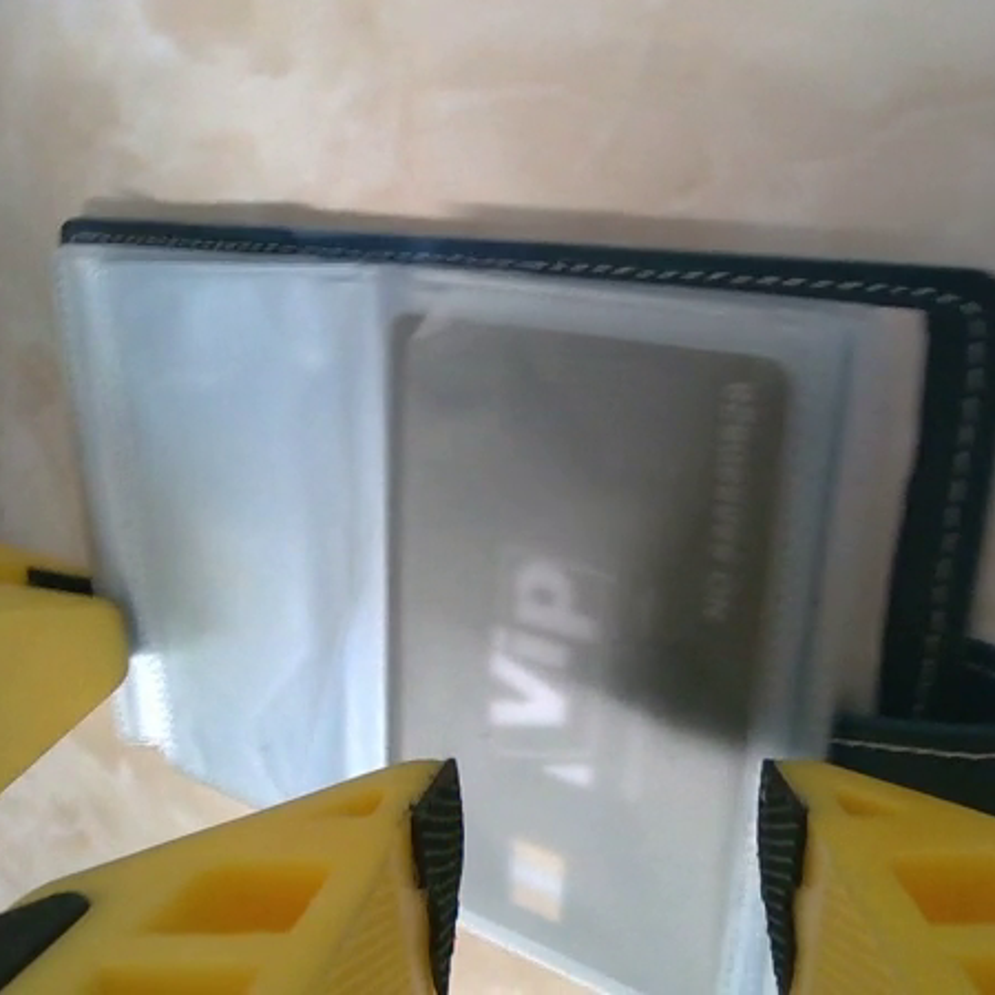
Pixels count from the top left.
For the fingers to point right at the grey credit card at x=584, y=575, the wrist-cam view says move up.
To be level with the grey credit card at x=584, y=575, the gripper must still advance 1 in.
